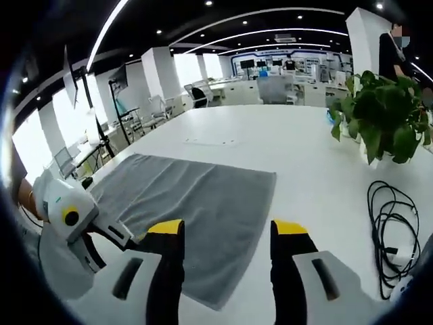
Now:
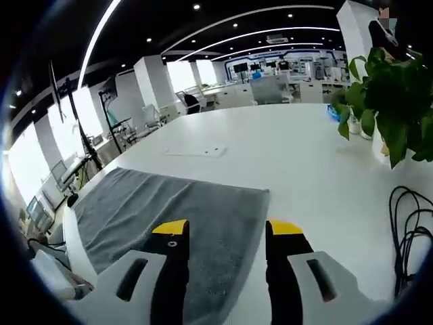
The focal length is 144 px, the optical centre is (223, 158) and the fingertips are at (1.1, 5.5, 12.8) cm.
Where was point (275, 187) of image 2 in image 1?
[280, 173]
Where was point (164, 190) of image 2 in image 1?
[191, 171]
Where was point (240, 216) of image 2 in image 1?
[255, 191]
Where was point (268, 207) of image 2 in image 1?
[275, 186]
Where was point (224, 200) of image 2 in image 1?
[243, 179]
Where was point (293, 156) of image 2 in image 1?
[295, 151]
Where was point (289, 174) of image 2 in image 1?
[291, 164]
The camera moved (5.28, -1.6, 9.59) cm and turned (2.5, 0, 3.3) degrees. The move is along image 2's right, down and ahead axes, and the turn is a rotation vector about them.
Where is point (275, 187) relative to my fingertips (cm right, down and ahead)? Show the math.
In image 1: (280, 173)
Lens distortion: too large to triangulate
Depth by eye ≈ 26.3 cm
Right of the camera ≈ 10.1 cm
Down from the camera ≈ 5.7 cm
From the fingertips = (right, down, depth) − fingertips = (10.1, 5.7, 26.3) − (1.1, 5.5, 12.8) = (9.0, 0.2, 13.5) cm
Would the fingertips close on that exact spot? no
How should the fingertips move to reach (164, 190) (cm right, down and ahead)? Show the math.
In image 1: (191, 171)
Lens distortion: too large to triangulate
Depth by eye ≈ 33.4 cm
Right of the camera ≈ -14.9 cm
Down from the camera ≈ 8.1 cm
From the fingertips = (right, down, depth) − fingertips = (-14.9, 8.1, 33.4) − (1.1, 5.5, 12.8) = (-16.0, 2.6, 20.6) cm
Would the fingertips close on that exact spot? no
